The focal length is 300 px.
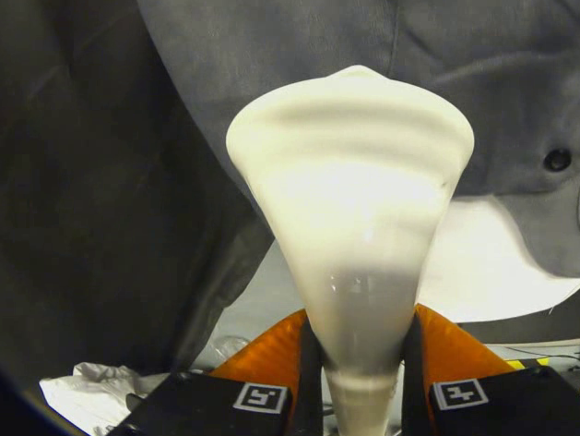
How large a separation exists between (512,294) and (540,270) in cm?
3.9

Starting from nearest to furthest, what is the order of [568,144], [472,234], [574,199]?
1. [568,144]
2. [574,199]
3. [472,234]

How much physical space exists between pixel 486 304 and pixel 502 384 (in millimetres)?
199

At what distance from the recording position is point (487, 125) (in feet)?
0.346

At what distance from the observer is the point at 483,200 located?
0.155 metres

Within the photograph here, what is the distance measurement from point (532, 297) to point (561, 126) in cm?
19.8

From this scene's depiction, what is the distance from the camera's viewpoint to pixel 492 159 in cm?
12.0

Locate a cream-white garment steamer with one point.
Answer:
(354, 214)

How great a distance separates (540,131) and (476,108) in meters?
0.034

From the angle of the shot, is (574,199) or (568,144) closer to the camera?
(568,144)

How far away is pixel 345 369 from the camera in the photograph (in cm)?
10.6

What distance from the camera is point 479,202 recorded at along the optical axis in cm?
15.7

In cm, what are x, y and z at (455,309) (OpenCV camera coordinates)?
(14.3, 10.0, 23.2)

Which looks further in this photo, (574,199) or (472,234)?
(472,234)

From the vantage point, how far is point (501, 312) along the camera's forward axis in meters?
0.219

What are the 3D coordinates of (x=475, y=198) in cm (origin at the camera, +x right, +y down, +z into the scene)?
(11.0, -1.2, 15.6)

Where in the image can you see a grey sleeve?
[59, 196]

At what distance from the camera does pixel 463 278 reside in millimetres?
203

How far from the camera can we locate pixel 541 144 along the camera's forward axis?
0.098 m
